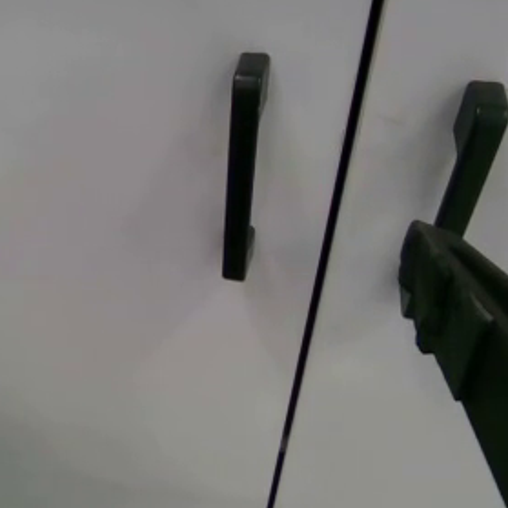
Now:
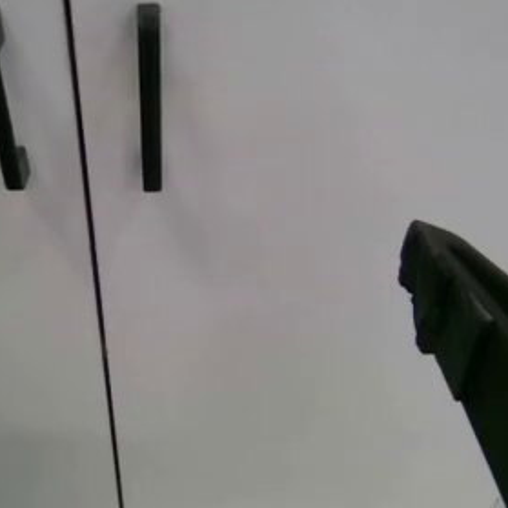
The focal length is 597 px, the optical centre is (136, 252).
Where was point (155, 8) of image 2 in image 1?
[500, 94]
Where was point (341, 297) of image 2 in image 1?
out of view
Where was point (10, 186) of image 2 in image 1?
[227, 274]
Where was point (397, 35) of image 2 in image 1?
out of view
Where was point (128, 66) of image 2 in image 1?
[426, 158]
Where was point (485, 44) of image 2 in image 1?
out of view
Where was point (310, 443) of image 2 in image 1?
out of view
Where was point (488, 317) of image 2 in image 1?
on the gripper
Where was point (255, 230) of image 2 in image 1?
out of view
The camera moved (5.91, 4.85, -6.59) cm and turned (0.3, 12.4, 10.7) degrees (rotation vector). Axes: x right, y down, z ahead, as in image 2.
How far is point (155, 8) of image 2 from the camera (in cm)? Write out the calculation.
Same point in image 1: (500, 94)
Lens distortion: small
Corrected for the turn = (500, 94) rotated by (-0.3, -12.4, -10.7) degrees = (311, 64)
Disparity in x = 311 - 155 = 156 px
Pixels from centre = 311 - 136 = 175 px
Depth = (focal length × move right - pixels from centre × move ahead) / disparity = (597 × 5.91 - 175 × (-6.59)) / 156 = (3528.27 - (-1153.25)) / 156 = 4681.52 / 156 = 30.0 cm
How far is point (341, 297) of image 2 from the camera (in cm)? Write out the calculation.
Same point in image 1: out of view, so can't triangulate
Depth by eye ≈ 43.3 cm
